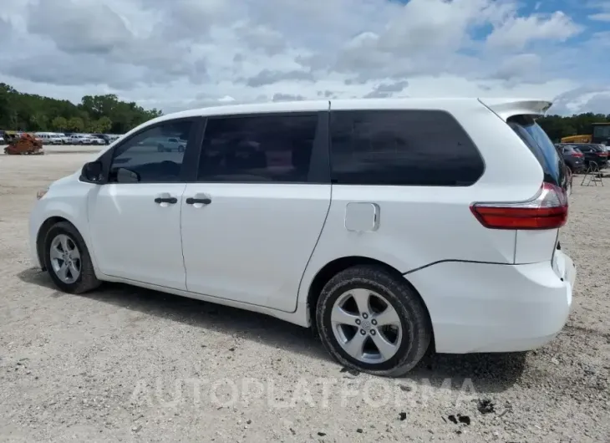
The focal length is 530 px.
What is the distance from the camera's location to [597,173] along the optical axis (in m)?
23.7

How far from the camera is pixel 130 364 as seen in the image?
3615 mm

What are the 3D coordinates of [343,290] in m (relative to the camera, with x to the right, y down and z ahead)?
(0.25, 0.45, 3.45)

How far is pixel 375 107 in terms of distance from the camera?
11.4 feet

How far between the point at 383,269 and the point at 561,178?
4.06ft

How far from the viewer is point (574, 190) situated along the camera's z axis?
59.5 ft

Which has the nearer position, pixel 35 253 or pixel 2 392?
pixel 2 392

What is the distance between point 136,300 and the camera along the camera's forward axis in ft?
16.4

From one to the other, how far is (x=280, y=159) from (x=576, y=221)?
8489mm

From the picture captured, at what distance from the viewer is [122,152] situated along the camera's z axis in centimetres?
470

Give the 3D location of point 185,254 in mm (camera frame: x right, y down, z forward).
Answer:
(-941, 259, 4133)

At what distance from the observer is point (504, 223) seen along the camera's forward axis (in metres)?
2.94

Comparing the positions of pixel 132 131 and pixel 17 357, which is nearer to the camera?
pixel 17 357

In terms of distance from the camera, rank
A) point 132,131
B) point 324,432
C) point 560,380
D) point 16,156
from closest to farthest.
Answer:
1. point 324,432
2. point 560,380
3. point 132,131
4. point 16,156

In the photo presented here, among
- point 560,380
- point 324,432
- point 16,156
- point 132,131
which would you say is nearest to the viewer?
point 324,432

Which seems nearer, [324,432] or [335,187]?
[324,432]

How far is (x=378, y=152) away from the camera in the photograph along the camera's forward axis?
11.2 ft

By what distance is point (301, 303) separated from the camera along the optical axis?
3.66m

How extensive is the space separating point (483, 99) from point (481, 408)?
6.07 feet

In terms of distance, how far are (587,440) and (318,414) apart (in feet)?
4.65

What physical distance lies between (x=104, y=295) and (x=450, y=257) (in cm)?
349

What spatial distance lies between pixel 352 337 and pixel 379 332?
0.76 feet

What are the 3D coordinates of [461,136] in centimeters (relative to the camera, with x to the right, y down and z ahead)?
(94, -51, 316)
